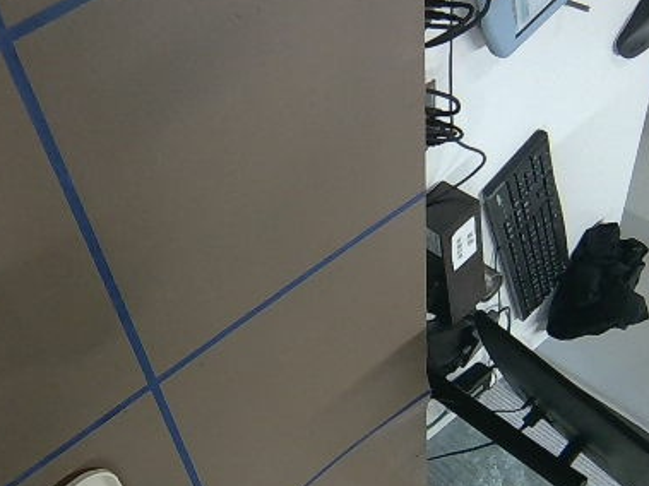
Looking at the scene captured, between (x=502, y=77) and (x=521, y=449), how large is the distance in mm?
579

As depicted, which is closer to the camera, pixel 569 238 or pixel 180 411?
pixel 180 411

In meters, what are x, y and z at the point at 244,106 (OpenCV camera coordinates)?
(-0.070, -0.118, 0.699)

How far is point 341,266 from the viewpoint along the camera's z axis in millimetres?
916

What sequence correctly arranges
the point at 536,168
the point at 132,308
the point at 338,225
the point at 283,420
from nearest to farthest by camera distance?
the point at 132,308 < the point at 338,225 < the point at 283,420 < the point at 536,168

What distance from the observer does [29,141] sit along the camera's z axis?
571mm

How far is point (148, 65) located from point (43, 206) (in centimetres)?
13.5

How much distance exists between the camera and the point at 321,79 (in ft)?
2.455

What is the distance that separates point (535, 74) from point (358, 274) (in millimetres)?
445

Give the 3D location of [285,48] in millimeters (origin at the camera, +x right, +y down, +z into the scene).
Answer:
(-35, -167, 700)

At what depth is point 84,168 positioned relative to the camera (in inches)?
24.17

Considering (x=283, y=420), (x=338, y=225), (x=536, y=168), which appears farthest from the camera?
(x=536, y=168)

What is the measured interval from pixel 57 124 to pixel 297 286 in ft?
1.207

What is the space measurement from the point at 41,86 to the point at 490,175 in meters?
0.818

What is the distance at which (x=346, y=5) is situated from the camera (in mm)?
725

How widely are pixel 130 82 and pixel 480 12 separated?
0.494 m

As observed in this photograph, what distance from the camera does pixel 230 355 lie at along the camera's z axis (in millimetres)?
856

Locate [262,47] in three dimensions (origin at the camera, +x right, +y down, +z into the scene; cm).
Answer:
(-5.2, -16.4, 68.1)

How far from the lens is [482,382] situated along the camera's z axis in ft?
4.888

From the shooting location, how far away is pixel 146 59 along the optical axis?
607mm

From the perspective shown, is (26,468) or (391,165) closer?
(26,468)

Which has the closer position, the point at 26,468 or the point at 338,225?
the point at 26,468

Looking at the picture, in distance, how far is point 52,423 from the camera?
721mm
